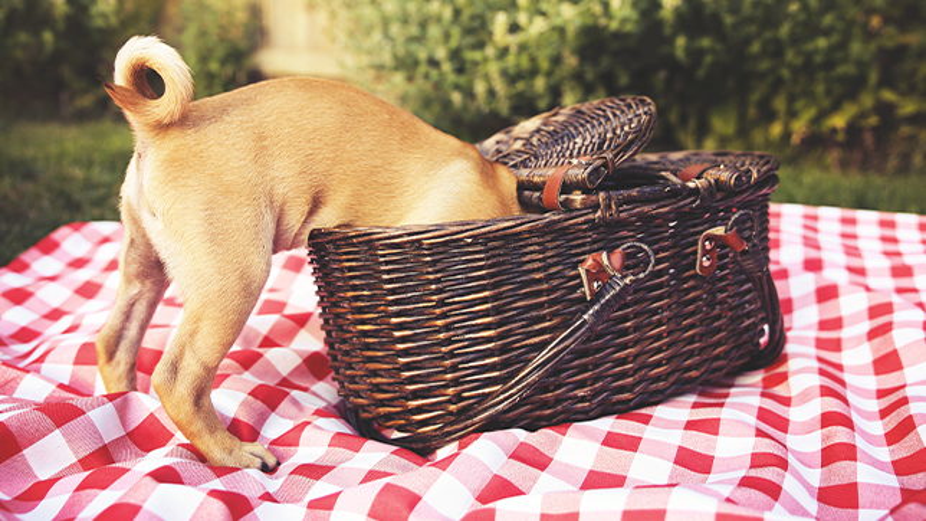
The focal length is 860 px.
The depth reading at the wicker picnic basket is 70.8cm.
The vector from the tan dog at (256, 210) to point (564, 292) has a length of 26.1cm.
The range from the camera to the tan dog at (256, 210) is 70.2cm.
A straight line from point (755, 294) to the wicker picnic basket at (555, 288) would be 26.0cm long.
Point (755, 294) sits 85.4cm from the camera.
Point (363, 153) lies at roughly 76.7cm from the camera.
